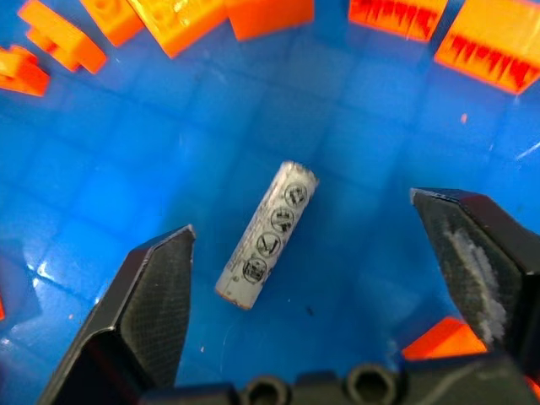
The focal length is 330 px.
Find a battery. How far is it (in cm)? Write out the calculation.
Position in the image: (272, 224)
Edges: (230, 302), (304, 167)
Span in the image = sqrt((304 - 230)^2 + (302 - 167)^2) = 154 px
Physical span ≈ 5.3 cm
Depth = focal length * physical span / span in the image = 330 * 5.3 / 154 = 11.4 cm
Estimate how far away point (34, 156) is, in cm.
14.9
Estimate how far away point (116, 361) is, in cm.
6.4
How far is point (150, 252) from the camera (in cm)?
8.0
